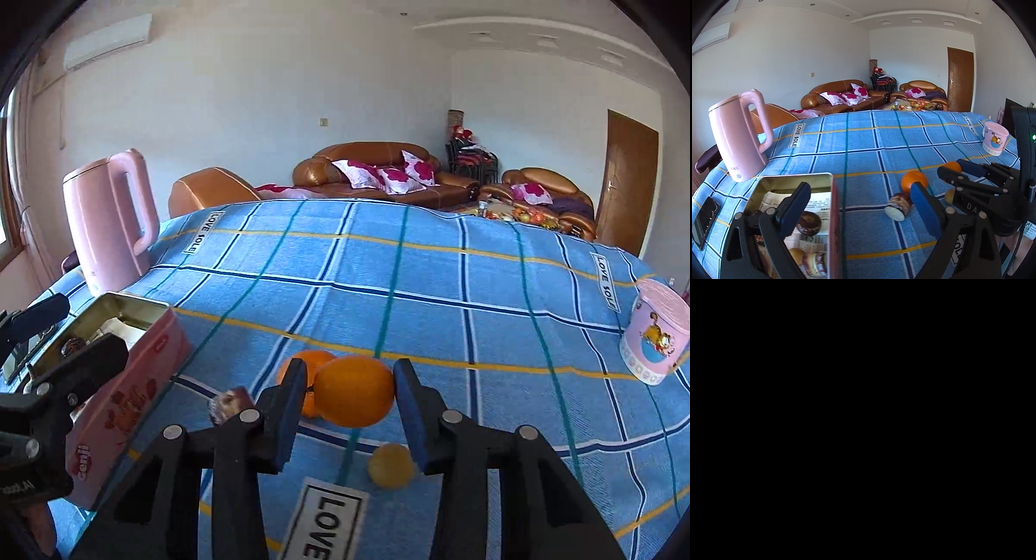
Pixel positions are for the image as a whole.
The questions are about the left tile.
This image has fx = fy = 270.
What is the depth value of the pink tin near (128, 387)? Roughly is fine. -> 14 centimetres.
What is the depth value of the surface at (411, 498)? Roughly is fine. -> 11 centimetres.
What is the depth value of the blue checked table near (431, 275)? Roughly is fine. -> 28 centimetres.
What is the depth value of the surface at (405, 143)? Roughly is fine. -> 283 centimetres.
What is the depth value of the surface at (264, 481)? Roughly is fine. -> 12 centimetres.
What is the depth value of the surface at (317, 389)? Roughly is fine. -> 11 centimetres.
